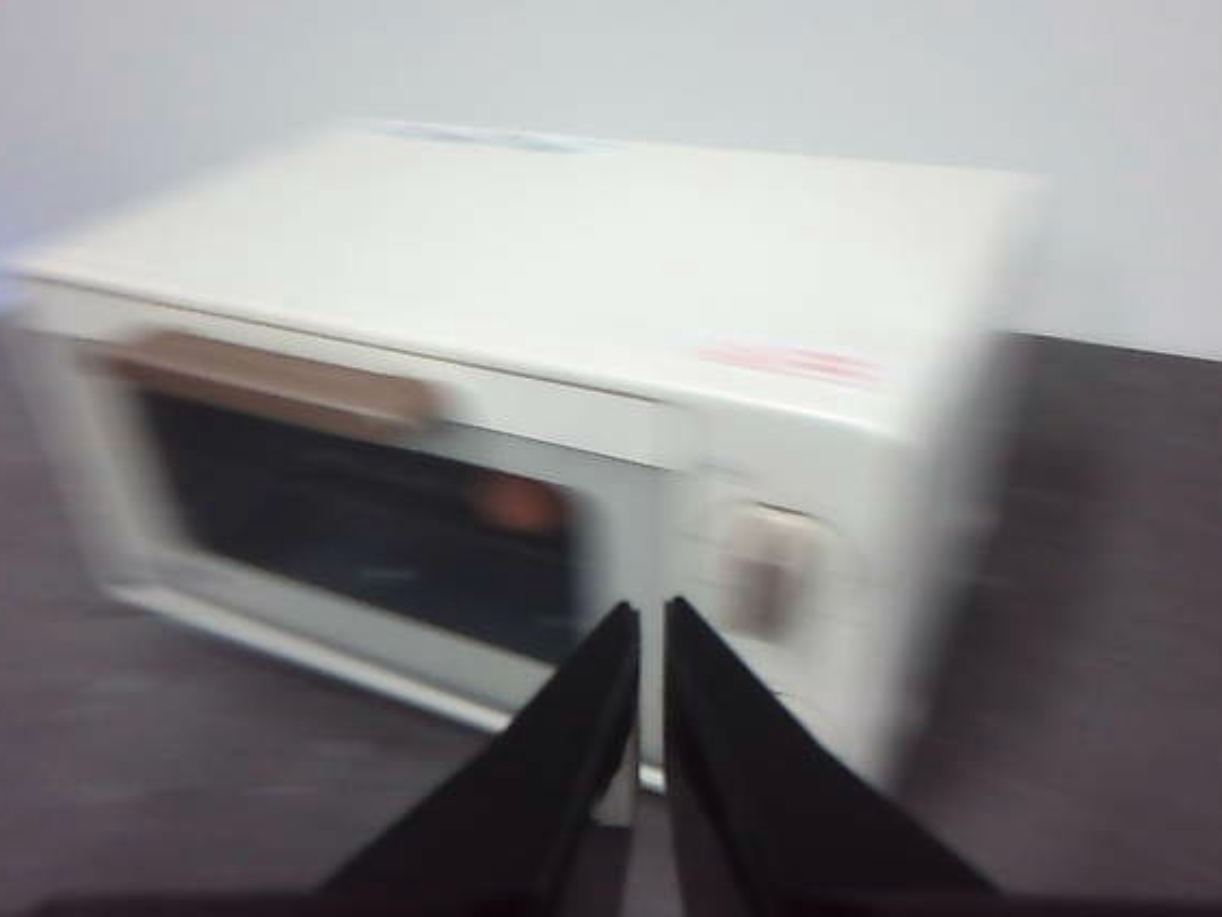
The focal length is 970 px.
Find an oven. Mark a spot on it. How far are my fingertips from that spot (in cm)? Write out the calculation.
Where the fingertips would meet: pixel (654, 629), depth: about 12.3 cm
Oven: pixel (546, 401), depth: about 29.7 cm
Ahead = object depth - fingertip depth = 29.7 - 12.3 = 17.4 cm
Right of the fingertips: about -3.2 cm
Down from the fingertips: about -2.8 cm
Total distance = sqrt(ahead^2 + right^2 + down^2) = sqrt(17.4^2 + (-3.2)^2 + (-2.8)^2) = 17.9 cm
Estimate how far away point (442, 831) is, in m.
0.073
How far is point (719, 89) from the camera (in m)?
0.691
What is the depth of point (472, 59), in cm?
74.4
